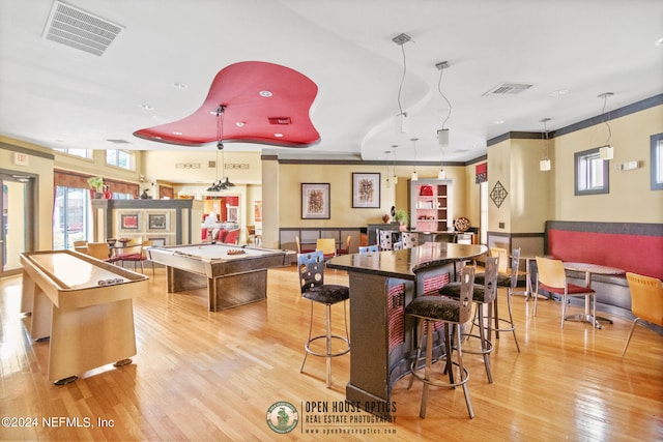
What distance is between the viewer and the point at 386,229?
800cm

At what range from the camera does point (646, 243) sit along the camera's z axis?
13.6ft

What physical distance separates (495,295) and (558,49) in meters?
2.40

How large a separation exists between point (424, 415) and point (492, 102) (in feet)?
13.4

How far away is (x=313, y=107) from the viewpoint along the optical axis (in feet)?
15.9

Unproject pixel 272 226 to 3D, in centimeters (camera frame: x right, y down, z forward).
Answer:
(-158, 14, 830)

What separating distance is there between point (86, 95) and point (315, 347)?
4.46 metres

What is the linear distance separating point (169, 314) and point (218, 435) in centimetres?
284

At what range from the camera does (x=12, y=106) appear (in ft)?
15.1

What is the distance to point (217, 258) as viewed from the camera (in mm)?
4422

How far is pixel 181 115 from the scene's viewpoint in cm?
497

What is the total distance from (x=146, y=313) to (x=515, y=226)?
6409 millimetres

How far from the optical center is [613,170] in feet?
15.0

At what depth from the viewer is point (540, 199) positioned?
5.82 metres

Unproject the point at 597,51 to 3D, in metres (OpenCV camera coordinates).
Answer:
(2.55, -1.63, 2.95)

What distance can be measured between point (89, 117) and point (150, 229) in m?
3.23

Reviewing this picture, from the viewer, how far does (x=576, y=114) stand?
4.80m

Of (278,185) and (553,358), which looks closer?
(553,358)

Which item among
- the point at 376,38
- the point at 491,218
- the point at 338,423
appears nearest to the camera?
the point at 338,423

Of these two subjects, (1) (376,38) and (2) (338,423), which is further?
(1) (376,38)

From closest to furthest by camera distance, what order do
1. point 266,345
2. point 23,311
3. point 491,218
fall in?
point 266,345 → point 23,311 → point 491,218

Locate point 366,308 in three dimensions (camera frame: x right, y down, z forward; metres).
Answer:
(0.26, 0.65, 2.27)

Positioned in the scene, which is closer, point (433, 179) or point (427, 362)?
point (427, 362)
